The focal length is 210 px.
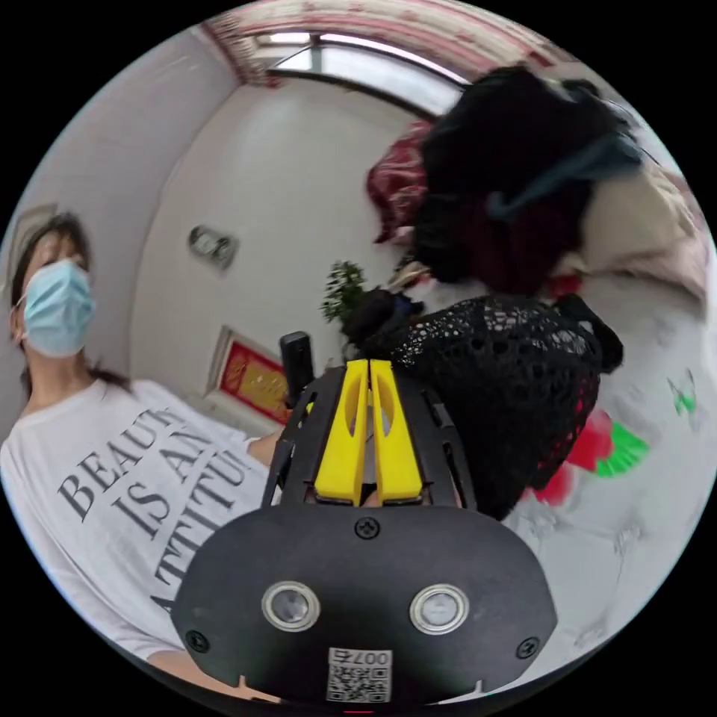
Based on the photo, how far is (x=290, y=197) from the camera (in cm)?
142.5

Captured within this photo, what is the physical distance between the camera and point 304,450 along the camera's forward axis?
0.070m

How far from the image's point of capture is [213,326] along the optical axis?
1.870 m

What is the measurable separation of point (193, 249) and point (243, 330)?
1055 mm

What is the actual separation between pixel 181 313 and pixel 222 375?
0.876 meters

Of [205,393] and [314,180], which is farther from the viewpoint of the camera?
[205,393]

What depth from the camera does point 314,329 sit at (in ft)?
6.169

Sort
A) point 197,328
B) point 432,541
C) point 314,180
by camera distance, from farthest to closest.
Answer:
point 197,328 > point 314,180 > point 432,541

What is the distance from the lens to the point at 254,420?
218.1 centimetres

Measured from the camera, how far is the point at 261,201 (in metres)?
1.418

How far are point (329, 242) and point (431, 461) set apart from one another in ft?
6.224

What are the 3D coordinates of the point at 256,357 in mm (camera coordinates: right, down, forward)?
(-1087, -79, 2075)

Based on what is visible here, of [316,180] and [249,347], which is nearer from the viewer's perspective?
[316,180]

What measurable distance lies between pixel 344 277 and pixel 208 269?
4.931 feet

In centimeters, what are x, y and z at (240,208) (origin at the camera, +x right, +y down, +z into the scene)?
(-109.8, -145.7, 142.5)

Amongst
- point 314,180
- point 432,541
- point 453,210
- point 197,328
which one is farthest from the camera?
point 197,328

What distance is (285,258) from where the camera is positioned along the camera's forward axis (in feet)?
5.391

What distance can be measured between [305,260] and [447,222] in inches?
56.58

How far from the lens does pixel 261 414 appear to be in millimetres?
2286

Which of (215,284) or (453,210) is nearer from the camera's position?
(453,210)

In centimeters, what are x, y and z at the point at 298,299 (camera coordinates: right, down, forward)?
(-54.1, -58.7, 178.8)

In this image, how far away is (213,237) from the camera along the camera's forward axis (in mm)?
1517

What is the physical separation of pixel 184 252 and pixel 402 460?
266.4 cm
